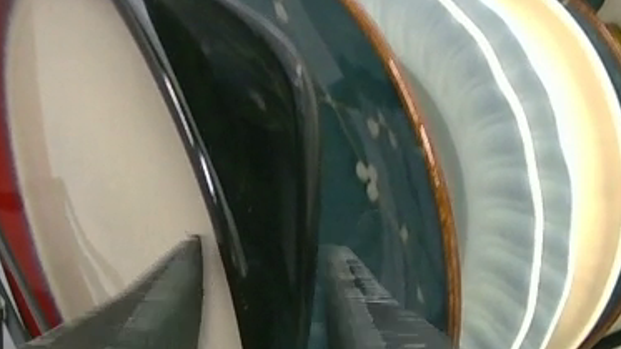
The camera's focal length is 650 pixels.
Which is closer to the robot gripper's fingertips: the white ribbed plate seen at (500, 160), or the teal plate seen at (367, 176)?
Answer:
teal plate
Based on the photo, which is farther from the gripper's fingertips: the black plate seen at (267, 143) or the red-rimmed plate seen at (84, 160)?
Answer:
red-rimmed plate
